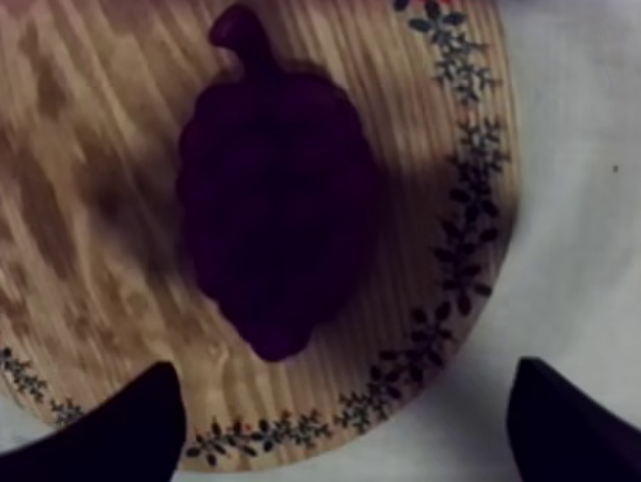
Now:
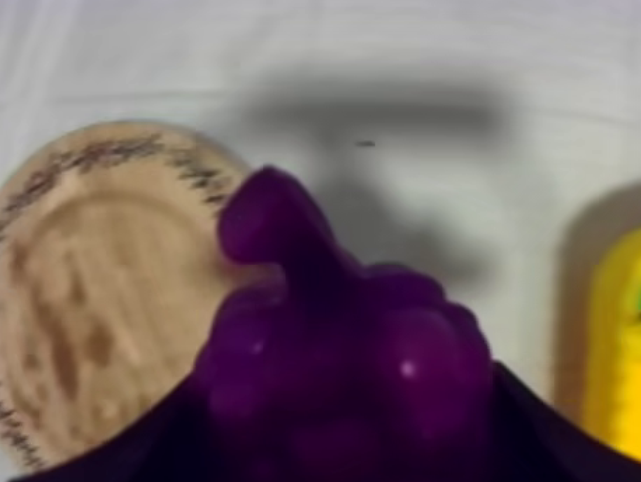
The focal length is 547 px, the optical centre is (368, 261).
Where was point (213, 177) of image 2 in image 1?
out of view
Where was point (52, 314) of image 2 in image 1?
[13, 143]
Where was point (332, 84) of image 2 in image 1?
out of view
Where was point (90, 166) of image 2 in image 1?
out of view
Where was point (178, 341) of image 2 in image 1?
hidden
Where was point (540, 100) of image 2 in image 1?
out of view
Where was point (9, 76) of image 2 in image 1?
out of view
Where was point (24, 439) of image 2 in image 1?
[5, 353]
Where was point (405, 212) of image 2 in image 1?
out of view
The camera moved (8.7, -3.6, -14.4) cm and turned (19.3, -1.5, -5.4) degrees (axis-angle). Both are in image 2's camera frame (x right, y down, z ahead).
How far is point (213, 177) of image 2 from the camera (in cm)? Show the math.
Same point in image 1: out of view, so can't triangulate
Depth by eye ≈ 33.3 cm
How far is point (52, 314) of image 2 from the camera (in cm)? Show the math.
Same point in image 1: (13, 143)
Lens distortion: too large to triangulate
Depth by eye ≈ 35.7 cm
